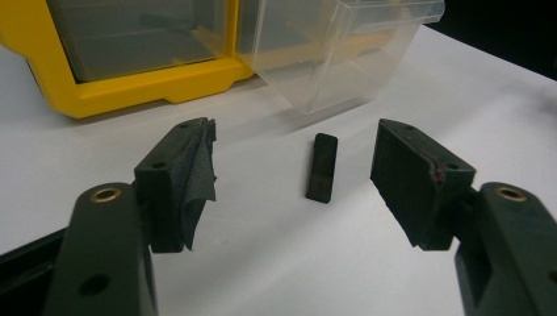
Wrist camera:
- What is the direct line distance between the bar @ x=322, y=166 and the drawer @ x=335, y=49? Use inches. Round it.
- I'd say 3 inches.
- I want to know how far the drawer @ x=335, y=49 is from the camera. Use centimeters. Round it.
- I'd say 18 centimeters.
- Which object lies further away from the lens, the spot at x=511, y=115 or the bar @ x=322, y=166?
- The spot at x=511, y=115, it's more distant.
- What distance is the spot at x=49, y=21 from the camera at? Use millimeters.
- The camera is 149 millimeters from the spot at x=49, y=21.
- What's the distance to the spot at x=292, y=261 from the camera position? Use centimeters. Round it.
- Around 15 centimeters.
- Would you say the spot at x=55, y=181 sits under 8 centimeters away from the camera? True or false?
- false
